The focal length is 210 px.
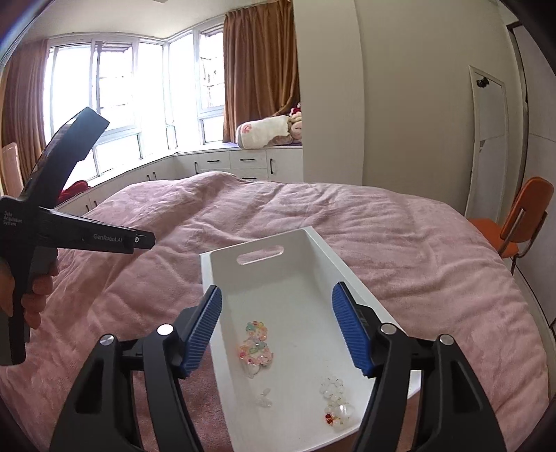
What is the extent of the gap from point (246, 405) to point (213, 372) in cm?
6.5

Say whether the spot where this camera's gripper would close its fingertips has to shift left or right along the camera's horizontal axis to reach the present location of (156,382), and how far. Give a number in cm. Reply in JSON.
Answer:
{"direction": "left", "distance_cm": 4.0}

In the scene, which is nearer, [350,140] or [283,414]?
[283,414]

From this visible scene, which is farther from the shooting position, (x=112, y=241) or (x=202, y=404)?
(x=202, y=404)

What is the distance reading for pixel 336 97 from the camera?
1.027m

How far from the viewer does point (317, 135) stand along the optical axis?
118.2cm

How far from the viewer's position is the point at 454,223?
47.7 cm

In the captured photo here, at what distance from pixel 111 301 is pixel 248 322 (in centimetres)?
28.1

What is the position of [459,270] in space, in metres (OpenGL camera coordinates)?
(0.383, -0.082, -0.324)

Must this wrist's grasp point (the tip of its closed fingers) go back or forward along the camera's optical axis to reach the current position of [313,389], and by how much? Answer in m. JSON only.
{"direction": "forward", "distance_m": 0.082}

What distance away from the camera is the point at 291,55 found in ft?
4.921

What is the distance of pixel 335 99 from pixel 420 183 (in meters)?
0.760

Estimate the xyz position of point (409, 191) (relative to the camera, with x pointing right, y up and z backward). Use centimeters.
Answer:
(86.5, 26.0, -119.0)

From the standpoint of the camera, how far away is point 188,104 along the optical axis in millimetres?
2267

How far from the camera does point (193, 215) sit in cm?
63.3

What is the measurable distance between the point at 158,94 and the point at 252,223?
2.875 metres

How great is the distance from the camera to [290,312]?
0.324 metres

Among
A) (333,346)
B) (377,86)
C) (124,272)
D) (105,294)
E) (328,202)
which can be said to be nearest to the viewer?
(333,346)

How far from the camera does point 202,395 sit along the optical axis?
0.666 feet

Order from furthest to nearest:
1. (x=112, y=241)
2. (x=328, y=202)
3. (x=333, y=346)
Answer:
(x=328, y=202) > (x=333, y=346) > (x=112, y=241)

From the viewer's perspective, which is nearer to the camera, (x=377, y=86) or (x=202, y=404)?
(x=202, y=404)

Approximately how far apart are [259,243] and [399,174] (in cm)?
120.7

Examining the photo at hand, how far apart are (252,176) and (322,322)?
1.645 metres

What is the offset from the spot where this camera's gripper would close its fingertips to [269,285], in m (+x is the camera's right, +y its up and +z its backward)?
(-0.017, -0.060, -0.247)

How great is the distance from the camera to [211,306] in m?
0.107

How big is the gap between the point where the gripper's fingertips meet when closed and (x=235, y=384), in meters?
0.107

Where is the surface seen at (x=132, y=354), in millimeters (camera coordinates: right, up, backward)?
(-58, -49, -60)
